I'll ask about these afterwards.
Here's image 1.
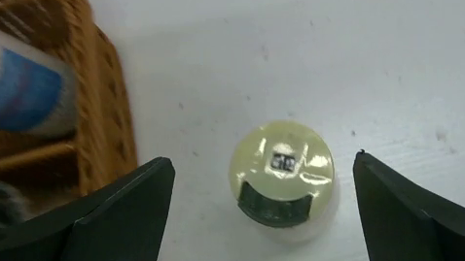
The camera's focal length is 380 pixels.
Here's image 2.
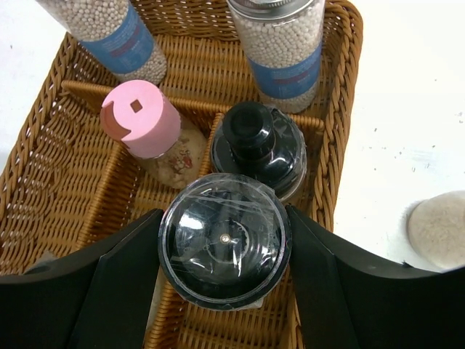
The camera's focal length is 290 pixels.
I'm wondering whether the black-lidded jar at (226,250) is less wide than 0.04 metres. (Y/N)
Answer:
N
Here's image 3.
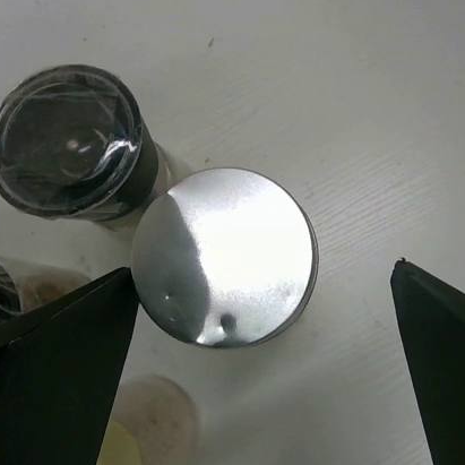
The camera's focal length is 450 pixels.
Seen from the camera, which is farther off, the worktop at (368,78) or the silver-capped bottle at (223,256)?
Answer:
the worktop
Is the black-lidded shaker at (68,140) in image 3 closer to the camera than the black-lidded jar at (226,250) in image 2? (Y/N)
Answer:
N
